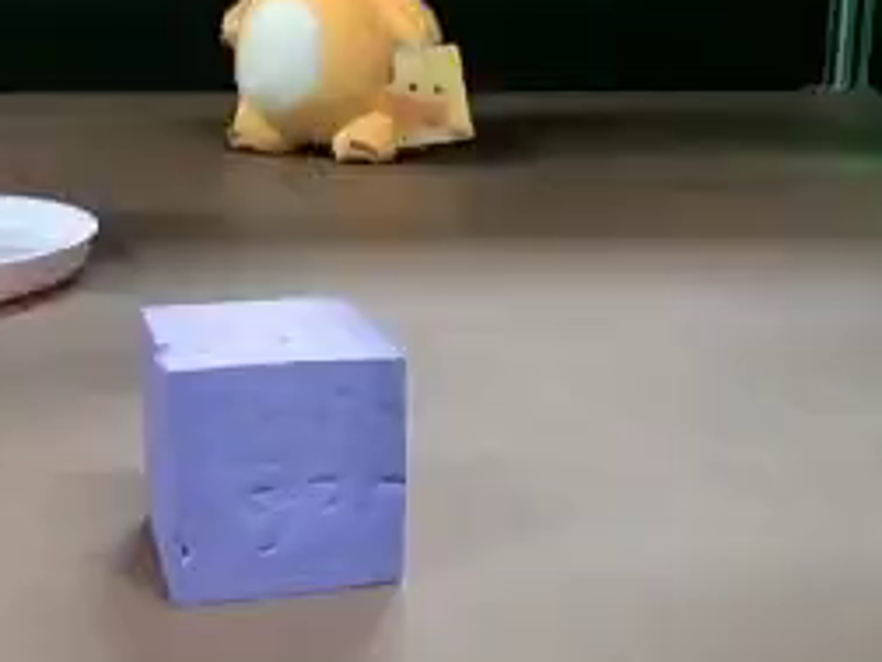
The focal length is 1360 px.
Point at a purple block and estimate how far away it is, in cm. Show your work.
Position in the image: (271, 401)
Edges: (150, 456), (405, 442)
Span in pixels = sqrt((405 - 150)^2 + (456 - 442)^2) = 255 px
True span: about 6.3 cm
Depth = focal length * true span / span in pixels = 1360 * 6.3 / 255 = 33.6 cm
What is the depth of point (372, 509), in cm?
33.9
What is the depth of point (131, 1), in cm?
146.3
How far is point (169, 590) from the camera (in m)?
0.337
